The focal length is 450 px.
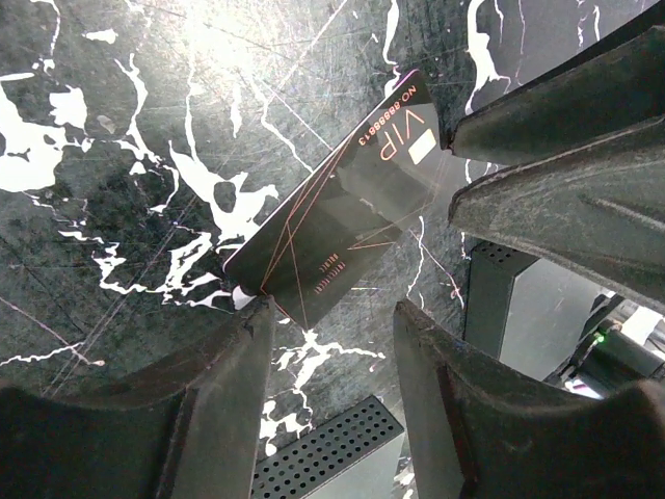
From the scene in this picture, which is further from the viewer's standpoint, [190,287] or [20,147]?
[190,287]

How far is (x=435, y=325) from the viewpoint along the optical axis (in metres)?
0.113

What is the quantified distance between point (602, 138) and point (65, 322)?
14.2 cm

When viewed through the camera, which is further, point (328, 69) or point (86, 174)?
point (328, 69)

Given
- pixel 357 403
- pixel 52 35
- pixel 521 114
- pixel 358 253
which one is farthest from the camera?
pixel 357 403

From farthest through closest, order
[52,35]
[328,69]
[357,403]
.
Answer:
[357,403]
[328,69]
[52,35]

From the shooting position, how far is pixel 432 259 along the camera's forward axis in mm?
198

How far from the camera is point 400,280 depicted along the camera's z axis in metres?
0.192

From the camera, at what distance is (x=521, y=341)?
0.816ft

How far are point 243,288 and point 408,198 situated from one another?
0.069 meters

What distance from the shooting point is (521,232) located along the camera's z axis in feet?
0.414

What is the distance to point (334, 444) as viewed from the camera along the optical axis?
0.683 ft

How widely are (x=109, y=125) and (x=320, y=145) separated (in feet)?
0.185

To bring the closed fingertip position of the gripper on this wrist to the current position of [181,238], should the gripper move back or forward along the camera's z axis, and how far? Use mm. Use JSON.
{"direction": "back", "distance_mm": 30}

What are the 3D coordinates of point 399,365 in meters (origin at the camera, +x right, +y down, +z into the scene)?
(0.020, 0.034, 0.130)

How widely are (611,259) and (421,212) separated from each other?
0.225 ft

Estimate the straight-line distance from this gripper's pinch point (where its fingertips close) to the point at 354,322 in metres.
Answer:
0.042

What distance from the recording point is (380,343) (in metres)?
0.210

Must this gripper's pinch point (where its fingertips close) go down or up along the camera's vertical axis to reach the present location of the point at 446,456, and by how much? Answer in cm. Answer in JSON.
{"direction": "down", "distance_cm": 1.7}

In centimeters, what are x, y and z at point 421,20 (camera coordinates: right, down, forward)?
(2.6, -6.6, 12.8)

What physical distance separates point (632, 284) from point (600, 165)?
0.041 m

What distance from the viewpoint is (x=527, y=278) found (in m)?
0.206

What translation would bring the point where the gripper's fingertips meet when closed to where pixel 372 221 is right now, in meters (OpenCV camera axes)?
(0.015, -0.029, 0.012)

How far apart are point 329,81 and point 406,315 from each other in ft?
0.218

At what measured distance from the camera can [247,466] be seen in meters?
0.111

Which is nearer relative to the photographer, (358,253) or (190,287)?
(190,287)

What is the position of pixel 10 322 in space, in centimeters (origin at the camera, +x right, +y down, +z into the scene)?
(-7.5, 1.7, 10.4)
